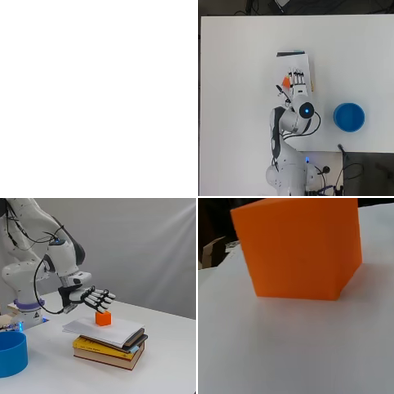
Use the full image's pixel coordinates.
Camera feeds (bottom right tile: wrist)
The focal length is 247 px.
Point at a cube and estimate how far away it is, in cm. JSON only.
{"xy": [301, 247], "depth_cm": 11.0}
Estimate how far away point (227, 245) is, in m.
1.824
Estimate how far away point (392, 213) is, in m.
0.249
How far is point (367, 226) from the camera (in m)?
0.228
